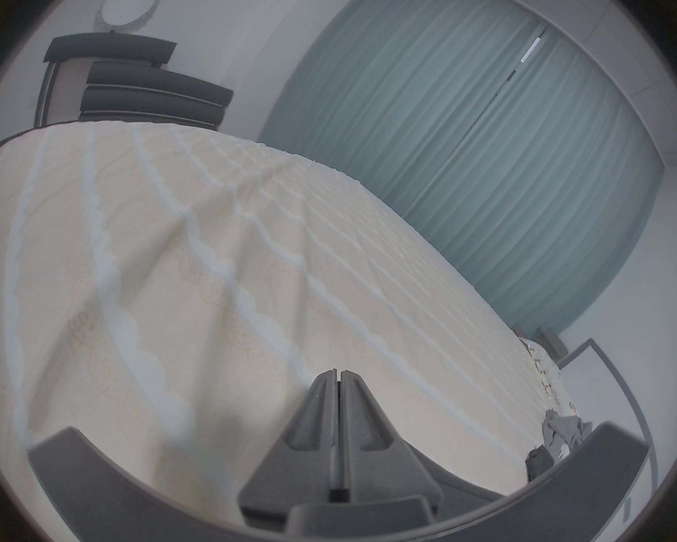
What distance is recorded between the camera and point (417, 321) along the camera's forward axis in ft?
0.844

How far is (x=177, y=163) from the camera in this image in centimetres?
19.3

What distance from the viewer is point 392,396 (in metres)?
0.139

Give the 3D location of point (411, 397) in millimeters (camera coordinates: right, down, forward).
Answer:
(66, 114, 149)

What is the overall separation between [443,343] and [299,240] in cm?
25.4

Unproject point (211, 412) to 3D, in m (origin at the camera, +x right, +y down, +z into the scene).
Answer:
(-0.060, 0.067, 0.068)

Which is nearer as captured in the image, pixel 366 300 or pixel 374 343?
pixel 374 343

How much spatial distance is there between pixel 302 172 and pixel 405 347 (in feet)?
1.596

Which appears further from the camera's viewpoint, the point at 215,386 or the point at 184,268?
the point at 184,268

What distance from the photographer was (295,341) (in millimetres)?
126

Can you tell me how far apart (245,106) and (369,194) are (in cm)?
154.7

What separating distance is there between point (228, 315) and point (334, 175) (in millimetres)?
796

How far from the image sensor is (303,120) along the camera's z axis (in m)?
1.466

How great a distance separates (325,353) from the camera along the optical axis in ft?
0.448

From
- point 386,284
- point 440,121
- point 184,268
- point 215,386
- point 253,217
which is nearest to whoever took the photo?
point 215,386

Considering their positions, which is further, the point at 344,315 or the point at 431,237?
the point at 431,237

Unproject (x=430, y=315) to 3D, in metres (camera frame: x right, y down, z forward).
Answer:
(0.155, 0.074, 0.302)

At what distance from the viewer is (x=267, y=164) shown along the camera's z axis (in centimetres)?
37.0

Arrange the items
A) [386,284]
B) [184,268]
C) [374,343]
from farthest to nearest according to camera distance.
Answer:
[386,284], [374,343], [184,268]

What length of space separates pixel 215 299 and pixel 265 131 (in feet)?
7.358

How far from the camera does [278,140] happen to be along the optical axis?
1.650 m

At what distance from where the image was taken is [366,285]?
0.801ft

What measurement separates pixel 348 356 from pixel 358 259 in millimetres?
167
